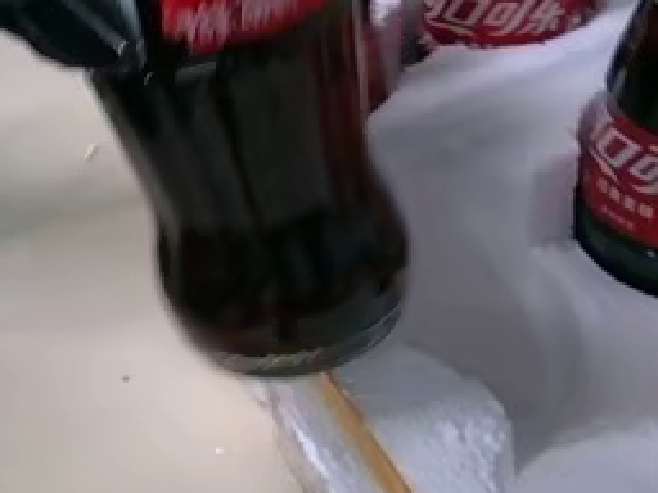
### Say which is more distant from the camera: the surface at (559, 196) or the surface at (260, 206).
The surface at (559, 196)

### Judging from the image, how far is the surface at (224, 489) from the surface at (258, 50) (mm)? A rough figure will do.
192 mm

### So how far away from us is the surface at (258, 50) in this picture (mm)? A rough figure will do.
174 mm

### Which of these is closer to the viewer: the surface at (553, 232) or the surface at (253, 88)?
The surface at (253, 88)

### Could you estimate how far the surface at (224, 489) is from the camera (mm)? A rough figure will do.
329 mm

### Can you tell how far the surface at (515, 168) is from the camera (mm)? A rough figure will do.
286 mm

### Distance between the surface at (553, 232) and the surface at (515, 168) please
Answer in mm. A rough figure will do.
20 mm

